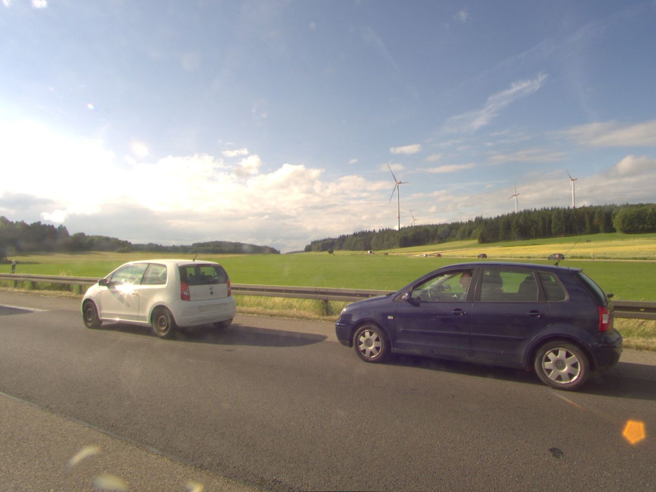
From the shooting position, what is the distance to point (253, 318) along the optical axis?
1020cm

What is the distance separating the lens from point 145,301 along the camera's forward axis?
791 centimetres

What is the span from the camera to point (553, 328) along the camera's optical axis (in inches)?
180

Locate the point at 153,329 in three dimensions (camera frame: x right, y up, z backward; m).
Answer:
(-3.68, -1.70, -8.58)

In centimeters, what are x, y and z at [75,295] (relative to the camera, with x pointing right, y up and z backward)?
(-976, -184, -1585)

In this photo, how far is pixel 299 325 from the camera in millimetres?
9125

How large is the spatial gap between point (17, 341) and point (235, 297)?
384cm

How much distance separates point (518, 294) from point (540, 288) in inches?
47.3

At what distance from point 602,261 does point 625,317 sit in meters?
84.9

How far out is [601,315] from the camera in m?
4.37

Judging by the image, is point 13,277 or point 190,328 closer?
point 190,328

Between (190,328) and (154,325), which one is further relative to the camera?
(190,328)

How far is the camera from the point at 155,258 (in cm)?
831

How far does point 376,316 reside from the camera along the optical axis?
5.72m

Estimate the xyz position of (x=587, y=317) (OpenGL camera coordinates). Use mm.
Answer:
(2888, -766, -4385)

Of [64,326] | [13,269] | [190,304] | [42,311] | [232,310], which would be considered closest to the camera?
[190,304]

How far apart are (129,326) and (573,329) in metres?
8.46

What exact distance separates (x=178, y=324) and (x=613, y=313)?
6666mm

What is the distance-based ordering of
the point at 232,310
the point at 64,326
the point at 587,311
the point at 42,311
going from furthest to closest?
the point at 42,311, the point at 64,326, the point at 232,310, the point at 587,311

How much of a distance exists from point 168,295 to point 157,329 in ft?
2.21

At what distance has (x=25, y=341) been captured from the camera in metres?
7.35

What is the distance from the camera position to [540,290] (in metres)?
4.68

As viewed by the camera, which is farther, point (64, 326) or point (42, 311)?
point (42, 311)
